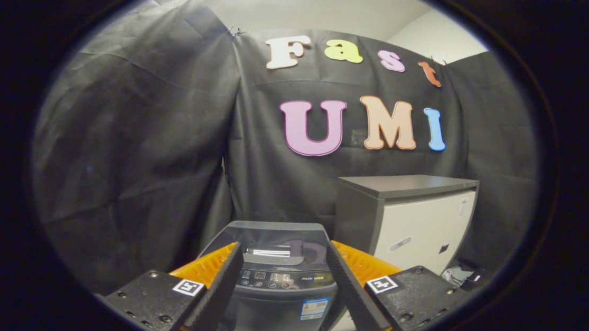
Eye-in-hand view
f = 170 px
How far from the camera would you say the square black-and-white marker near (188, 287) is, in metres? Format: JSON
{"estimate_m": 0.053}
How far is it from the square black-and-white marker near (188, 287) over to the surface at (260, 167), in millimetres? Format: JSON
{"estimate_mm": 400}
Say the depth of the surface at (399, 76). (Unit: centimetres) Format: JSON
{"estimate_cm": 39.3}
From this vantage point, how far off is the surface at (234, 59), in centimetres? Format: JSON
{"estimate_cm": 43.4}
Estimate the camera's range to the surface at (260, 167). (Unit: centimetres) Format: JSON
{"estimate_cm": 44.5}
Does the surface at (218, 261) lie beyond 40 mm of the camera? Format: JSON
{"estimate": true}
